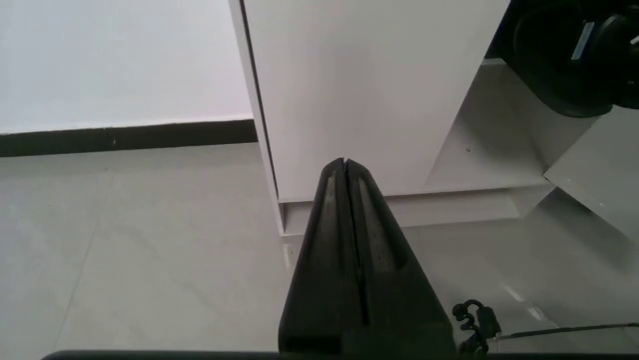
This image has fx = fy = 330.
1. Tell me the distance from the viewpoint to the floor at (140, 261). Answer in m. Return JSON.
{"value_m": 0.548}
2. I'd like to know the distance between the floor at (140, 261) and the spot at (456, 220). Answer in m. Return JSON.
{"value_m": 0.558}
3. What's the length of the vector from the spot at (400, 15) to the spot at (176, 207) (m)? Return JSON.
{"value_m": 0.505}
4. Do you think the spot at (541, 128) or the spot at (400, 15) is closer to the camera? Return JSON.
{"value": "spot at (400, 15)"}
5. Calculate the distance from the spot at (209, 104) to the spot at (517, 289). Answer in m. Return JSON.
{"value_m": 0.622}
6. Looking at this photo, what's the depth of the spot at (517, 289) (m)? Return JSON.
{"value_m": 0.531}
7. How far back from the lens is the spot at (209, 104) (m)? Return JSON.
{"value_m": 0.605}
